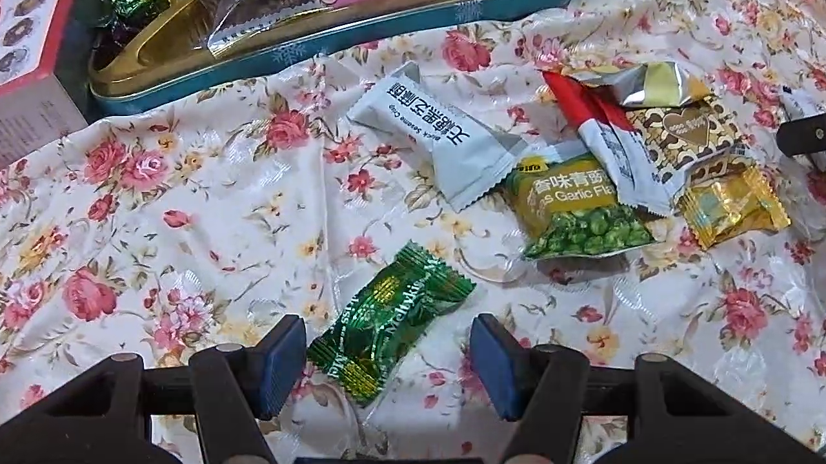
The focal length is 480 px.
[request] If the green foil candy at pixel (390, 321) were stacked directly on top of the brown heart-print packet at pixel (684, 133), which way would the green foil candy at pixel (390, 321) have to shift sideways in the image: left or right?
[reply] right
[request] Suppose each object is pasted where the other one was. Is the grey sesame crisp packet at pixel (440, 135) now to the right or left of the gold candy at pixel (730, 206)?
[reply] right
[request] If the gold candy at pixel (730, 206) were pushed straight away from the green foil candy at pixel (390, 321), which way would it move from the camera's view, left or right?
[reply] right
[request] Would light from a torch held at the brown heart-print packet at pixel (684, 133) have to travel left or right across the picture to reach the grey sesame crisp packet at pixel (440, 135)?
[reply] left
